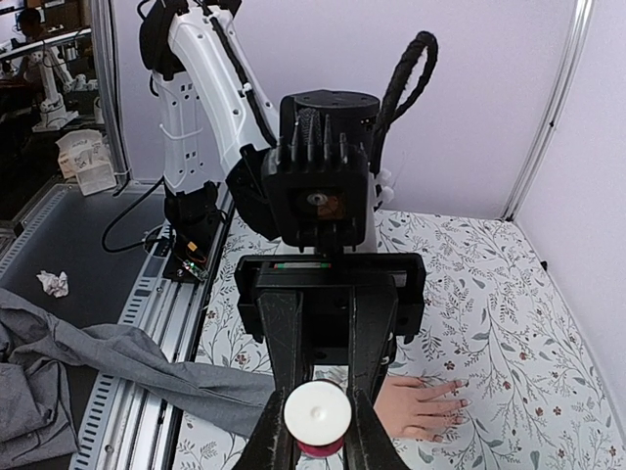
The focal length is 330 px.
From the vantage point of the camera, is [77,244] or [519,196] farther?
[519,196]

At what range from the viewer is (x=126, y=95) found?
618mm

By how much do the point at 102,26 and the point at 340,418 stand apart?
30.58 inches

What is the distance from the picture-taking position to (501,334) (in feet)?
1.649

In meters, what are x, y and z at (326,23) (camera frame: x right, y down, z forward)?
(0.023, -0.399, 0.552)

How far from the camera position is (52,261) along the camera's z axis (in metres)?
0.523

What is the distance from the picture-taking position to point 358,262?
17.2 centimetres

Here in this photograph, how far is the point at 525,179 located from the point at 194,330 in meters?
0.829

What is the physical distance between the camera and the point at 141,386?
0.380 meters

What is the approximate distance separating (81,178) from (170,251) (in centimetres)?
35.9

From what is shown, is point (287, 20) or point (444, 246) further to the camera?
point (444, 246)

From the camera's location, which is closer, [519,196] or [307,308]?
[307,308]

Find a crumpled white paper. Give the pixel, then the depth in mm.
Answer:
(54, 284), 451 mm

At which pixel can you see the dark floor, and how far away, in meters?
(68, 235), 0.585 meters

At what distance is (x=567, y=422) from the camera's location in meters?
0.365

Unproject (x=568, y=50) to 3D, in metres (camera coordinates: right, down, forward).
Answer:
(0.576, -0.413, 0.522)

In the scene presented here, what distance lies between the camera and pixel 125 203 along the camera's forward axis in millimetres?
685

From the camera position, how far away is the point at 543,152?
0.680m
